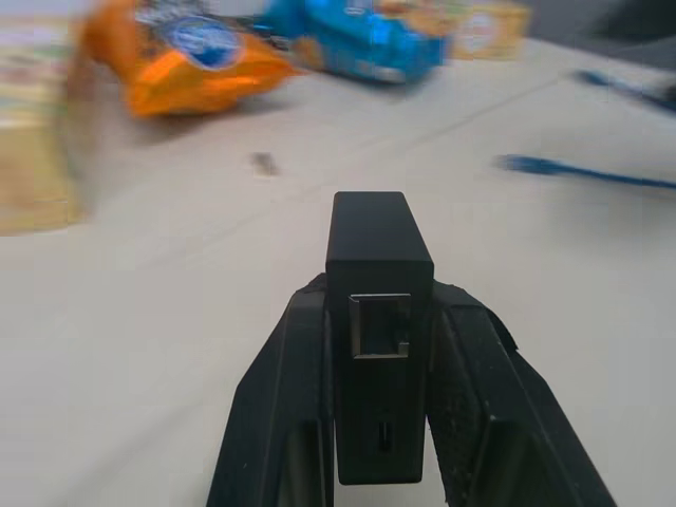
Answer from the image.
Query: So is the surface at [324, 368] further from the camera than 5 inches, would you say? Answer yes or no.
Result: No.
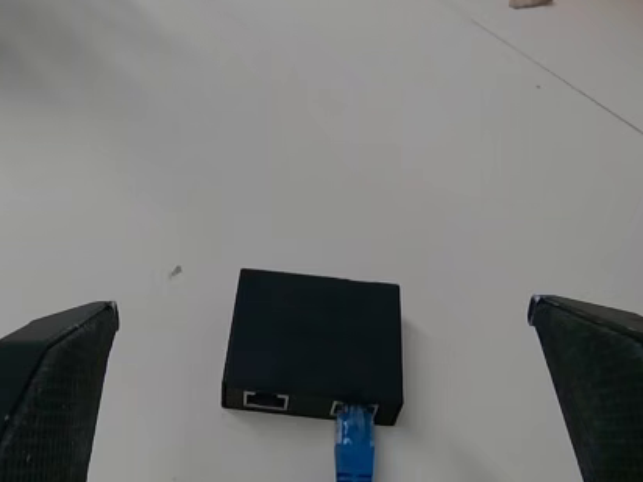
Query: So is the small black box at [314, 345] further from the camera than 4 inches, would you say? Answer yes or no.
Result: Yes.
